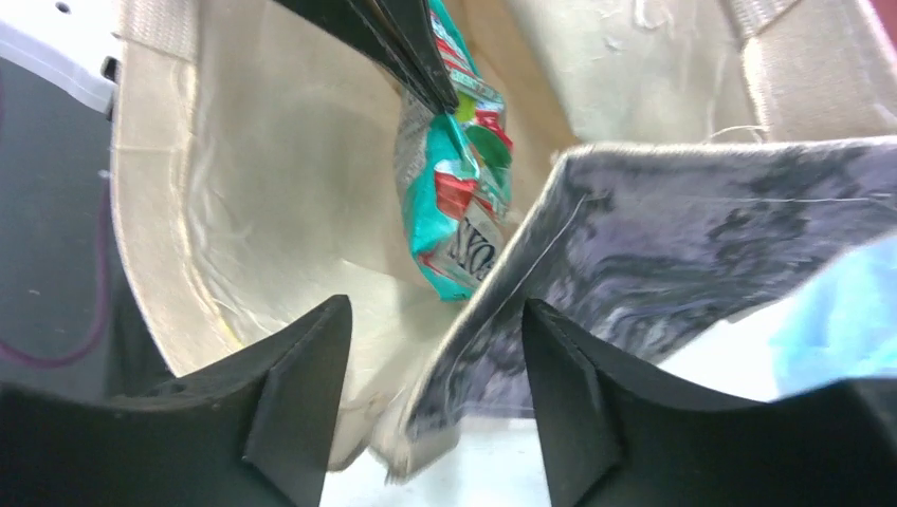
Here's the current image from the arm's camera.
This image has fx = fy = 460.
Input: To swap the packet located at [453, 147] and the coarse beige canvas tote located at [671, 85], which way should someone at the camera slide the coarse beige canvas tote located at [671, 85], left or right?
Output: left
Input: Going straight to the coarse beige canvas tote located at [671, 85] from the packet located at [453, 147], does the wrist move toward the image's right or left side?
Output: right
